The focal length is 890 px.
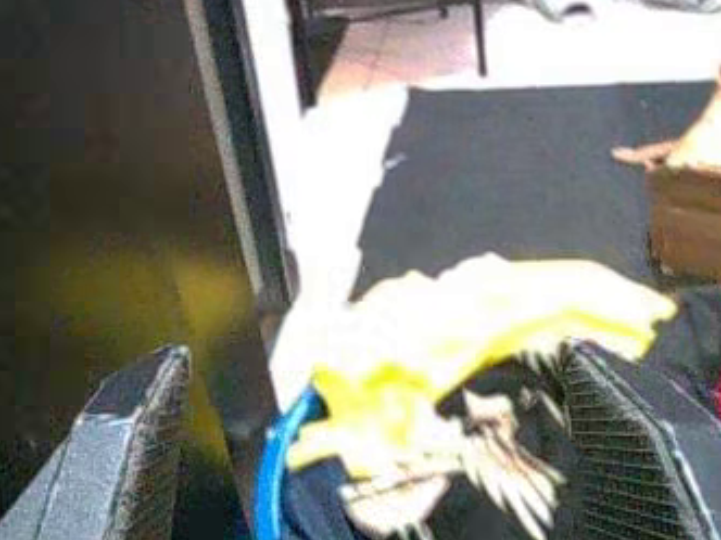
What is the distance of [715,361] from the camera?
1.650 ft

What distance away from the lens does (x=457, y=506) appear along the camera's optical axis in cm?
38.9

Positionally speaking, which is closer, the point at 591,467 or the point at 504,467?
the point at 591,467

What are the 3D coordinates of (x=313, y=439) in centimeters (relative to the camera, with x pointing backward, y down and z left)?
(-50.6, 9.7, 2.8)

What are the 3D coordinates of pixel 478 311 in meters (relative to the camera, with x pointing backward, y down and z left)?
(-0.522, 0.024, -0.067)

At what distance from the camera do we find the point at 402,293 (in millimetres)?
567

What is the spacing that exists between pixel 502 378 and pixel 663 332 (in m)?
0.097

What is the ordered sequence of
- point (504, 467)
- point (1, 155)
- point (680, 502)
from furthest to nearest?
point (504, 467), point (1, 155), point (680, 502)

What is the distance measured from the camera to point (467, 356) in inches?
19.76

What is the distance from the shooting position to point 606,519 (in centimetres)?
10.3

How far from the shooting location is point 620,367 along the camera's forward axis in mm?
109

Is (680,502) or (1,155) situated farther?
(1,155)

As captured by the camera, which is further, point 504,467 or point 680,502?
point 504,467

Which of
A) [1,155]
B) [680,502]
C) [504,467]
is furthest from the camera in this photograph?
[504,467]

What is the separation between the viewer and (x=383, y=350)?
52.9 centimetres

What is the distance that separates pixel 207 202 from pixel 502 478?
0.197 metres

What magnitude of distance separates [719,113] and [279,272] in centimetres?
68.6

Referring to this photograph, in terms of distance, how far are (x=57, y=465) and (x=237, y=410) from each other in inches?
16.70

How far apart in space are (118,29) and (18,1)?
0.080m

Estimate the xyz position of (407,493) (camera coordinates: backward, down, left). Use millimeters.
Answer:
(-410, 102, -20)

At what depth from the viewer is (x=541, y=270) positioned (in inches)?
21.65

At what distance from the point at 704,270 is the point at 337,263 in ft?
1.789

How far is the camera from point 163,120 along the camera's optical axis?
395 mm
